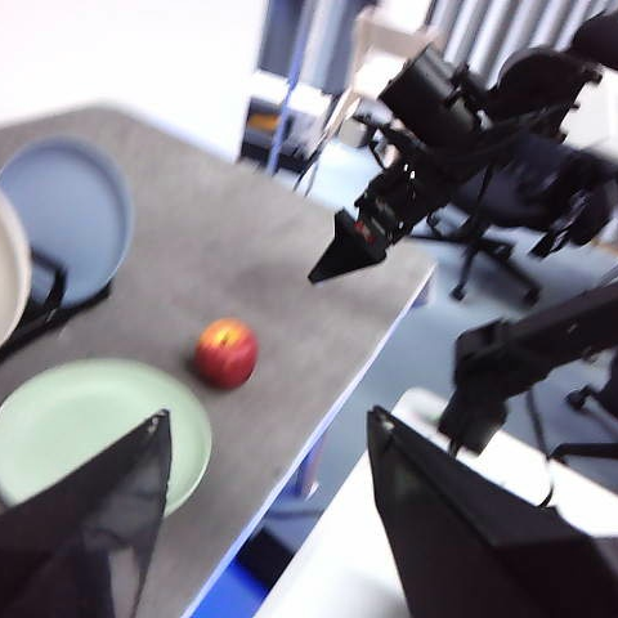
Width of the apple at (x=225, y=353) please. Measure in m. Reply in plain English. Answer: The width of the apple at (x=225, y=353) is 0.07 m.
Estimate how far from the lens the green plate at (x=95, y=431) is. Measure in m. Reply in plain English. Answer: From the viewpoint of this photo, the green plate at (x=95, y=431) is 0.58 m away.
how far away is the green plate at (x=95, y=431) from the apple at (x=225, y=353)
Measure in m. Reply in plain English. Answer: The apple at (x=225, y=353) and the green plate at (x=95, y=431) sit about 0.16 m from each other.
